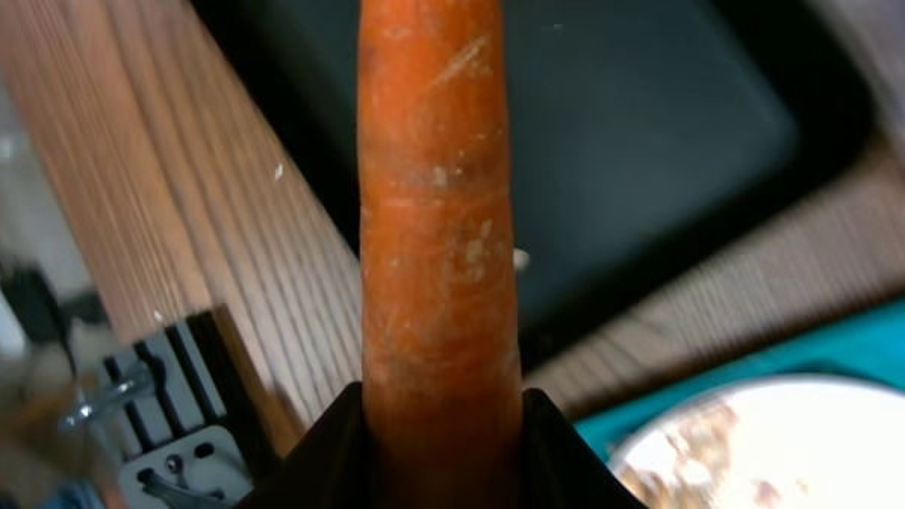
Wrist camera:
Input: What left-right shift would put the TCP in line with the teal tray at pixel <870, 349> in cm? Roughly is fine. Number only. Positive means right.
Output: 17
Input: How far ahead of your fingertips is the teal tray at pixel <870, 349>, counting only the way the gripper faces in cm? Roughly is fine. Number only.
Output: 9
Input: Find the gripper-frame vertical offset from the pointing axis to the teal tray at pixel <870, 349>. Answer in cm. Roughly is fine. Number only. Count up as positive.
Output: -5
